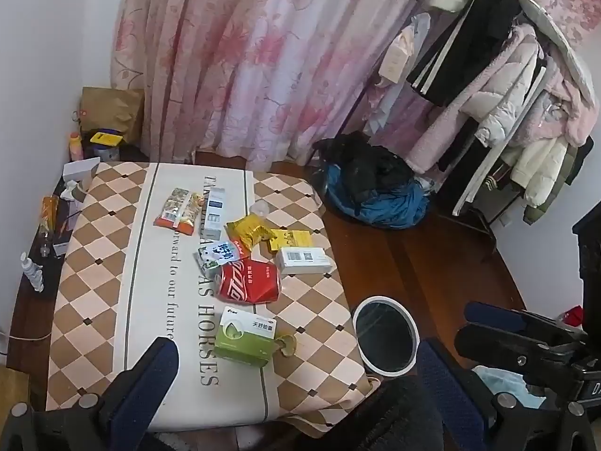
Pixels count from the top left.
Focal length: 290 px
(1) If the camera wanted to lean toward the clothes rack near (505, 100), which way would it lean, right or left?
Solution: right
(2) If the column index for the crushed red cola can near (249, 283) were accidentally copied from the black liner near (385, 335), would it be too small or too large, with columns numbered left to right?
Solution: too large
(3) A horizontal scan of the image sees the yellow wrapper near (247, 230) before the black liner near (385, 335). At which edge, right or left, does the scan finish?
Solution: right
